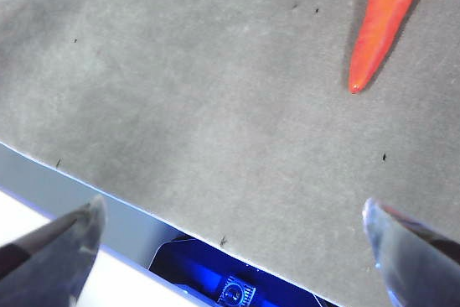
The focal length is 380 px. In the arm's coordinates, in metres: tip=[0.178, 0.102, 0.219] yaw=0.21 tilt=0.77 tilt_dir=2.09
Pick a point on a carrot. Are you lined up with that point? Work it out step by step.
Carrot: pixel (386, 12)
Spot straight below the gripper: (303, 250)
Offset right in the image ≈ 0.086 m
Offset up in the image ≈ 0.203 m
Image right, in the arm's axes = (cos(yaw), sin(yaw)) = (cos(0.21), sin(0.21)) = (0.978, 0.208)
Image up, in the arm's axes = (-sin(yaw), cos(yaw)) = (-0.208, 0.978)
Move = offset right * image right + offset up * image up = 0.086 * (0.978, 0.208) + 0.203 * (-0.208, 0.978) = (0.042, 0.216) m
Target = tip + move = (0.178, 0.102) + (0.042, 0.216) = (0.220, 0.318) m
Distance to move = sqrt(0.042^2 + 0.216^2) = 0.220 m
Lined up (within 0.02 m)? 0.220 >= 0.02, so no
